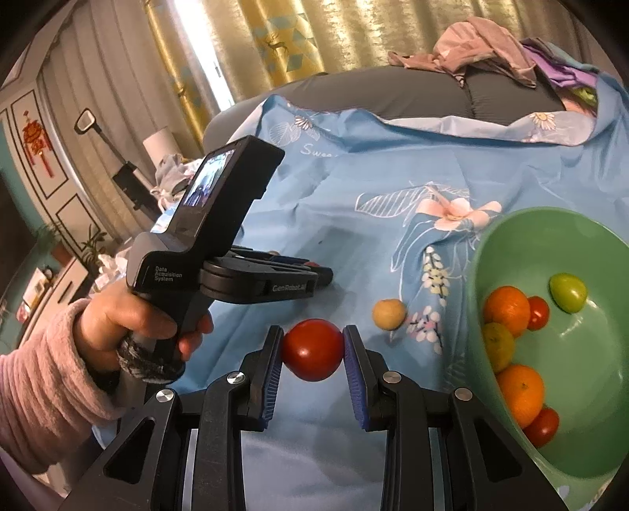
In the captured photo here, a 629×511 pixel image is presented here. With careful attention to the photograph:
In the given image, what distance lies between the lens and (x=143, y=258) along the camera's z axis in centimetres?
9.5

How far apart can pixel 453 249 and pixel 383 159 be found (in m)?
0.30

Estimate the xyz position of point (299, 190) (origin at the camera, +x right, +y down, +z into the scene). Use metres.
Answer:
(-0.022, -0.124, 0.362)

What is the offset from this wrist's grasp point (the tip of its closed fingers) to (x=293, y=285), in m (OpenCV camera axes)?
(-0.014, -0.026, 0.029)

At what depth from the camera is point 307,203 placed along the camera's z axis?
0.32 meters

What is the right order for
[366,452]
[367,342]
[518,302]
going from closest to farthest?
[366,452], [518,302], [367,342]

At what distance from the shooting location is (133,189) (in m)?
1.05

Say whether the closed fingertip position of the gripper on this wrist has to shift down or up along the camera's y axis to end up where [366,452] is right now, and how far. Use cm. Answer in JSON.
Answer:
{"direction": "down", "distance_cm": 6.5}

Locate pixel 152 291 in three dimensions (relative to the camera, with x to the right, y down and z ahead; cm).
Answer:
(-8.0, 1.1, 10.2)

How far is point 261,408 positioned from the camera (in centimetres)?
6.4

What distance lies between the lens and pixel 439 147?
0.41m

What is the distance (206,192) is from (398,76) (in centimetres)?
55.1

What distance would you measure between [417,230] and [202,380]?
256 mm

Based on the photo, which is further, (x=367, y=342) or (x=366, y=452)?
(x=367, y=342)

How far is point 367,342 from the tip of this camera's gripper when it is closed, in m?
0.08

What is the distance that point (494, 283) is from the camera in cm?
14.9

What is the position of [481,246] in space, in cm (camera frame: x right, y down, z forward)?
(10.4, -1.5, 12.4)

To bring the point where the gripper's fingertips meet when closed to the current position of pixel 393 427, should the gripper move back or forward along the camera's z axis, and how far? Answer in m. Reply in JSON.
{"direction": "back", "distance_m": 0.074}

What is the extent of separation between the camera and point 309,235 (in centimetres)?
31.4

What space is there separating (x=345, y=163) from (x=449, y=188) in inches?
8.97

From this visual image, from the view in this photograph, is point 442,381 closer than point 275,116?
Yes

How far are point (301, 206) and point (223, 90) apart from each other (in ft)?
3.19

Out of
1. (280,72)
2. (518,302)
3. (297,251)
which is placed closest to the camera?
(518,302)

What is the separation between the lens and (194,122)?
960 millimetres

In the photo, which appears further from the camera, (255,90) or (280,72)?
(255,90)

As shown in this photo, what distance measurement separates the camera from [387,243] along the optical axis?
25.7 cm

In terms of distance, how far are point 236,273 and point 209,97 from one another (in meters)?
1.13
